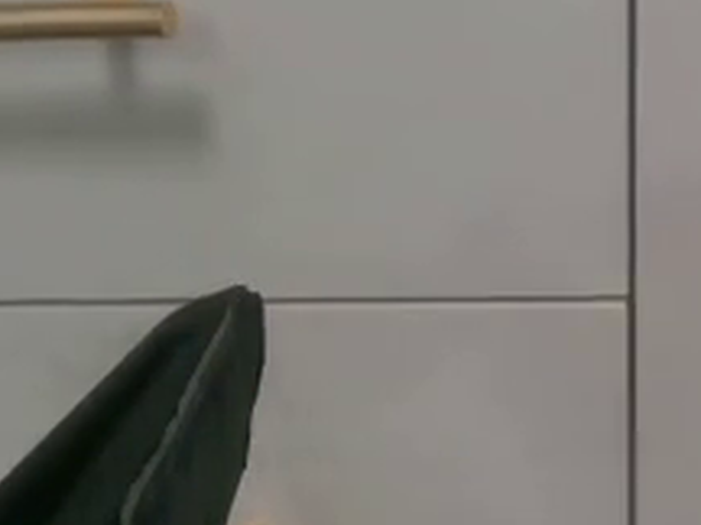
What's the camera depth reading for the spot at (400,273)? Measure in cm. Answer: 37.1 cm
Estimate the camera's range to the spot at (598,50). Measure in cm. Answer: 31.2 cm
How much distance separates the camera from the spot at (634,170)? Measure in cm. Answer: 33.2 cm
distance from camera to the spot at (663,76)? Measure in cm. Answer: 31.3 cm
